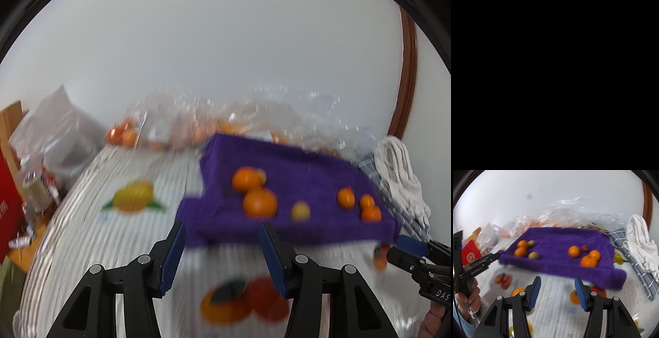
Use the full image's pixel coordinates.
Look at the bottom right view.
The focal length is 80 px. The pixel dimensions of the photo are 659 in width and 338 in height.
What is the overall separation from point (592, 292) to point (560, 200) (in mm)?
428

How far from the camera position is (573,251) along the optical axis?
21.8 centimetres

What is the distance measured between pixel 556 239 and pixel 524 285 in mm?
210

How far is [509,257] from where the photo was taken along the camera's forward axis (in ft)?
0.696

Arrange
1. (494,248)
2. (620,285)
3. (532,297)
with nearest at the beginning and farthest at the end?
(532,297), (620,285), (494,248)

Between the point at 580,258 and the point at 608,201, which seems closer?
the point at 580,258

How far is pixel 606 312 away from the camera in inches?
4.36

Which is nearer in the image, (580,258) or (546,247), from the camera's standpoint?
(580,258)

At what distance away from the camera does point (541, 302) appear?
0.492 ft

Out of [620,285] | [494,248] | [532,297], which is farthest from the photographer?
[494,248]

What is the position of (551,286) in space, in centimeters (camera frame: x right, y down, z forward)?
(-1.3, 6.7, 17.6)

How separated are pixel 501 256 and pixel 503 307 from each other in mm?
221

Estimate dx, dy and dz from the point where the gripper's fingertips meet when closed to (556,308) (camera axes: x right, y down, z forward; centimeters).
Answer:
(-0.3, 6.5, 0.8)

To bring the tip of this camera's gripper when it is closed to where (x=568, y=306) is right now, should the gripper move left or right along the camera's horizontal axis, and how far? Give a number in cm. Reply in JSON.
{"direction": "right", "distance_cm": 2.2}

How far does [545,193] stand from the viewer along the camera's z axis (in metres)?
0.320

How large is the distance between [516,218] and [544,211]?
163mm

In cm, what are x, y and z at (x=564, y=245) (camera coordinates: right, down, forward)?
(2.5, -4.6, 28.0)

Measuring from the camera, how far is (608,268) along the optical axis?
0.150 metres

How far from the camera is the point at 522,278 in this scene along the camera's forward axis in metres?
0.198

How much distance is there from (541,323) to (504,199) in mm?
674

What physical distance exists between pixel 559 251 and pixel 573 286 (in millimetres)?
128

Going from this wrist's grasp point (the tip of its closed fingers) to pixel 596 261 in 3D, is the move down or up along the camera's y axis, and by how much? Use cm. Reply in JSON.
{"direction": "up", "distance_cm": 2.8}

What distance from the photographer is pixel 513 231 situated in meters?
0.366

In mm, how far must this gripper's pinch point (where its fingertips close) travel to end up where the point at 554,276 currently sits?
67

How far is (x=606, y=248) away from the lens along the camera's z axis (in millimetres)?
201

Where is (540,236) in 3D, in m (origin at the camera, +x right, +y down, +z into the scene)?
(-0.077, -0.092, 0.337)
